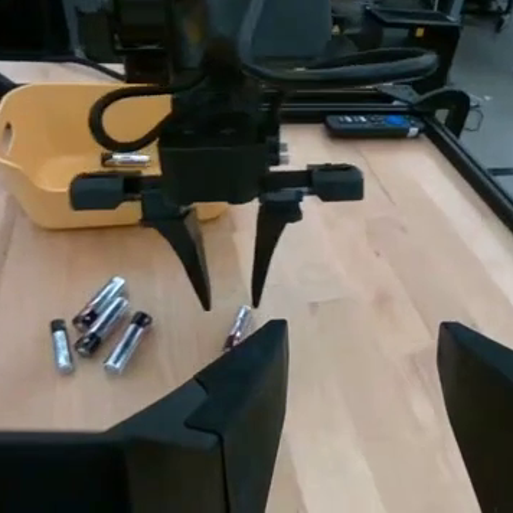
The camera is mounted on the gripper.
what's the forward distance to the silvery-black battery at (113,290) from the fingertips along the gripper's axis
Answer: 233 millimetres
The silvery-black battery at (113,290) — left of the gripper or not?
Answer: yes
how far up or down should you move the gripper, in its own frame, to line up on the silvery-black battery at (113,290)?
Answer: down: 96 millimetres
